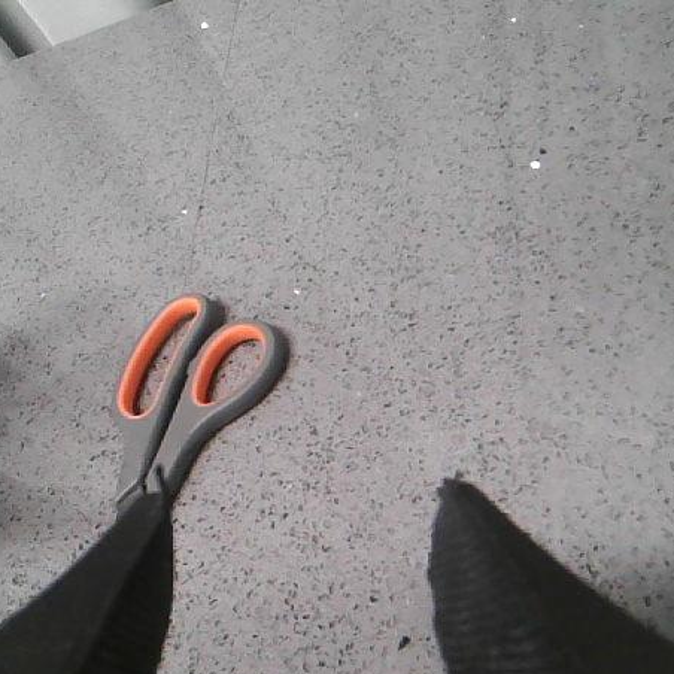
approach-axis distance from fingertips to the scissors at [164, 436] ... 18.1 cm
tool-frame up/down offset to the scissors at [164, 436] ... 7.7 cm down
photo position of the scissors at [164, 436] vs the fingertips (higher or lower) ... higher
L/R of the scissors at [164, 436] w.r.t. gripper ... left
